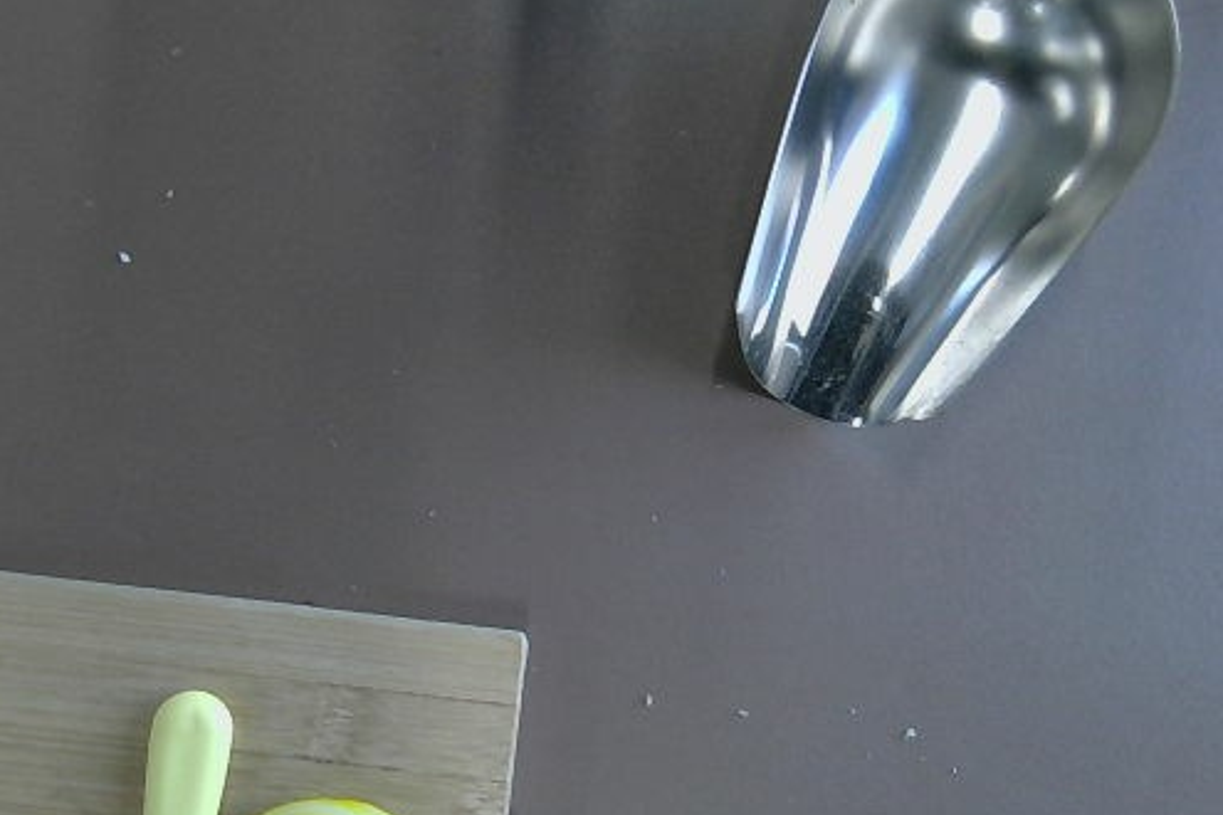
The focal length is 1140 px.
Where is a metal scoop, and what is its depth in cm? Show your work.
Position in the image: (952, 176)
Endpoints: (784, 127), (1100, 219)
Size in pixels = sqrt((1100 - 784)^2 + (219 - 127)^2) = 329 px
Physical size: about 9.2 cm
Depth = focal length * physical size / size in pixels = 1140 * 9.2 / 329 = 31.9 cm
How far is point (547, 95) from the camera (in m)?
0.346
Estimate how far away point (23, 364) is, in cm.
34.3
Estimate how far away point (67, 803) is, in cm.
32.7
